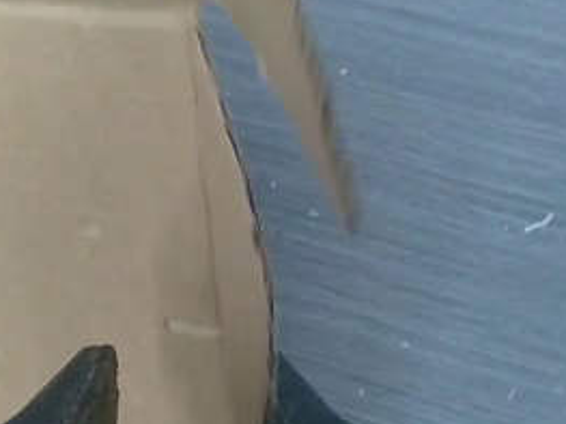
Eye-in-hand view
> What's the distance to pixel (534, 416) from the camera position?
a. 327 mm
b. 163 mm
a. 327 mm
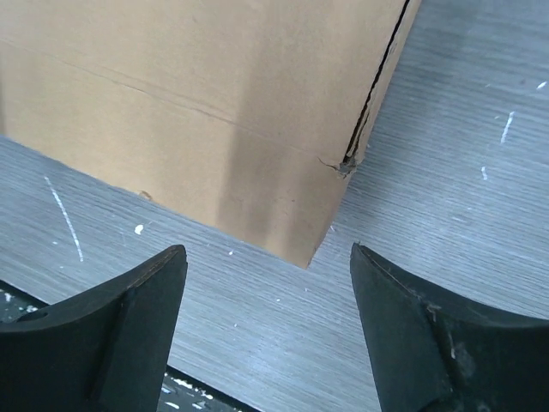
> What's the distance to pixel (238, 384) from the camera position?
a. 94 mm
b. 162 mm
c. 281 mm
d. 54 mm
c. 281 mm
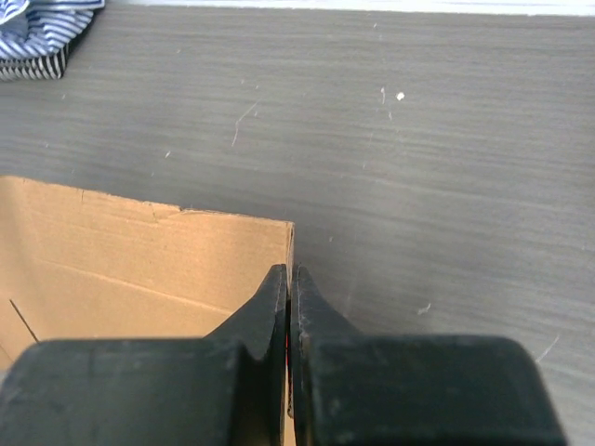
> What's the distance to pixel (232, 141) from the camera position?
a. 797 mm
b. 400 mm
b. 400 mm
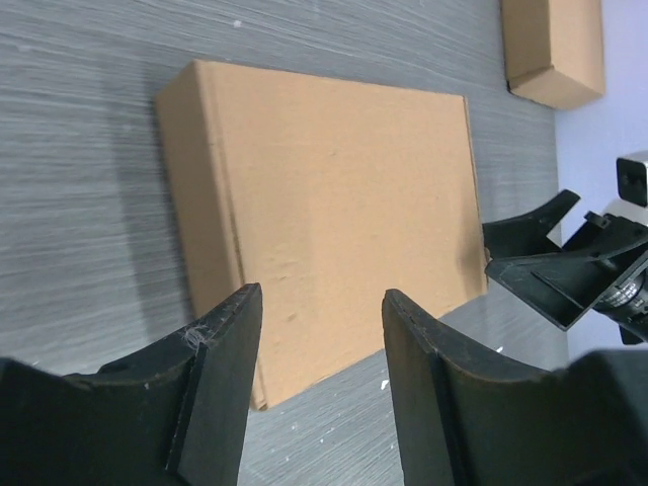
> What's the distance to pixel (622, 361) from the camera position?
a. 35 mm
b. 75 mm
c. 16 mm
a. 35 mm
